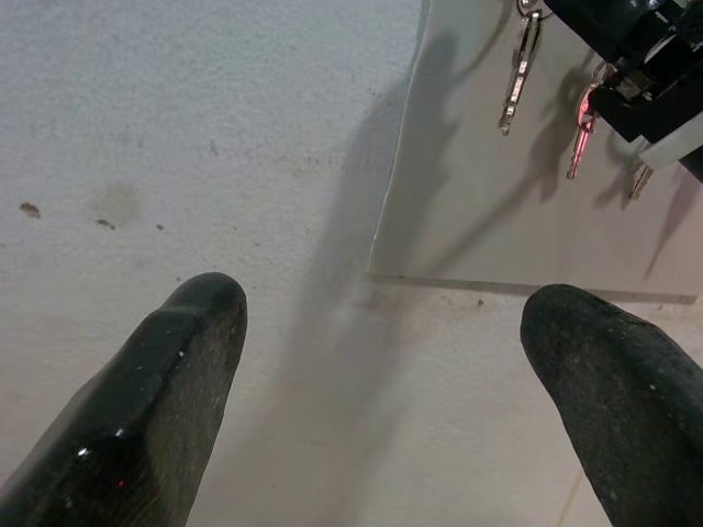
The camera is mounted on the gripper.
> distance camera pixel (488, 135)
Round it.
26 cm
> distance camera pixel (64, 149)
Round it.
22 cm
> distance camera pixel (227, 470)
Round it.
33 cm
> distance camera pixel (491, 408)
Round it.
36 cm
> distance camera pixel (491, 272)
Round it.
30 cm
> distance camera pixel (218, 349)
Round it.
8 cm
